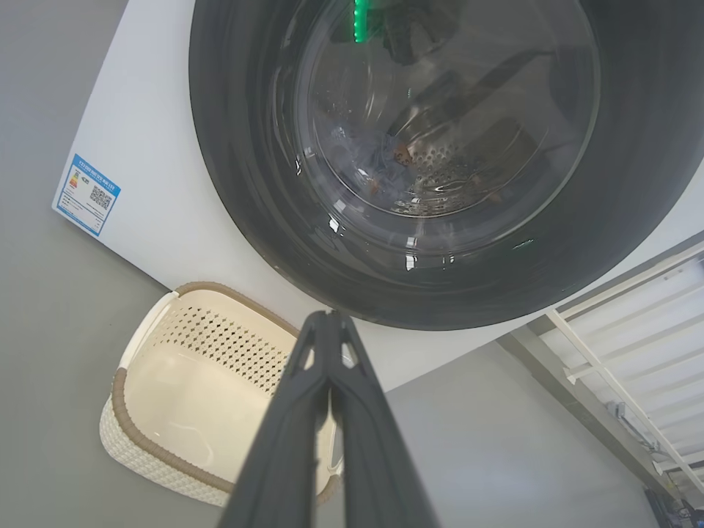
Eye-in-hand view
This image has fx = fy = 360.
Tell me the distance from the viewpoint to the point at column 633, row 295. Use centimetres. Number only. 145.1
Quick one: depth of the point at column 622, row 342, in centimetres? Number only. 156.4
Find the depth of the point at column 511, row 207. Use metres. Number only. 0.416
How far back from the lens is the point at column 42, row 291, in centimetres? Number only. 44.7
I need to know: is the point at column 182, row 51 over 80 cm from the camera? Nope.
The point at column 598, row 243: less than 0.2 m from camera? Nope.
